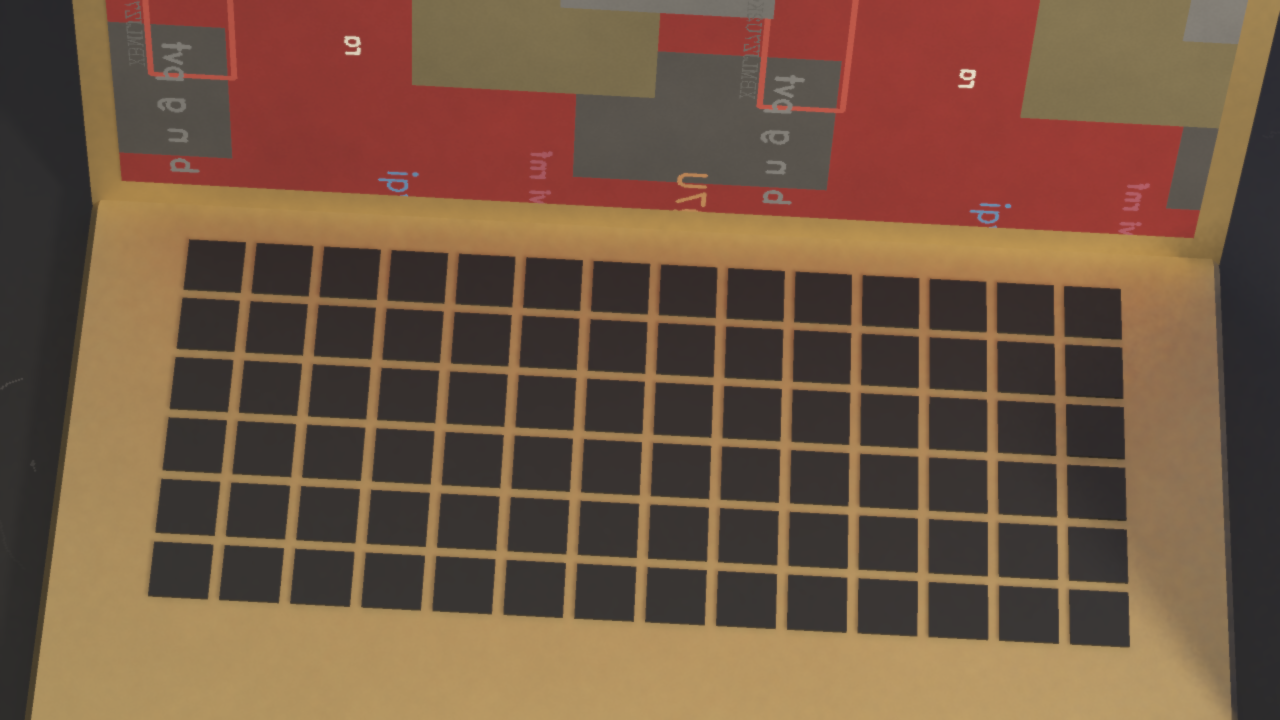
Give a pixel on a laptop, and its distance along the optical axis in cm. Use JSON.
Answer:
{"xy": [650, 361], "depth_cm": 104.4}

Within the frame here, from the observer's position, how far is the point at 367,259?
105.6cm

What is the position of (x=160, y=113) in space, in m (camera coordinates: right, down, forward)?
(-0.132, -0.068, 1.036)

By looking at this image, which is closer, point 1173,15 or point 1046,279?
point 1173,15

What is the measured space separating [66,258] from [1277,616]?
0.354 metres

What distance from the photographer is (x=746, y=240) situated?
1064 mm

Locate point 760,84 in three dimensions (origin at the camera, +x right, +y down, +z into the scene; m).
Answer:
(0.033, -0.075, 1.019)

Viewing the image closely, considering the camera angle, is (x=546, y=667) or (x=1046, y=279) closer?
(x=546, y=667)

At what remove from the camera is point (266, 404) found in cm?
103.2

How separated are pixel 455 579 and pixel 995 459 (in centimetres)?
15.3

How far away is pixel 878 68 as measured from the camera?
1013mm

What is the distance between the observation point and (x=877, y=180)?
41.19 inches

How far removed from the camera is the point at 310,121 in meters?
1.036

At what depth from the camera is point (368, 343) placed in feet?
3.421

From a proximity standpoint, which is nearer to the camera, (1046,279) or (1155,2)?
(1155,2)

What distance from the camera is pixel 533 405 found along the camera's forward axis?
1.035 meters

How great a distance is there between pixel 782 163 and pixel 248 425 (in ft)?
0.539

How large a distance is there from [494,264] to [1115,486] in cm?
18.4
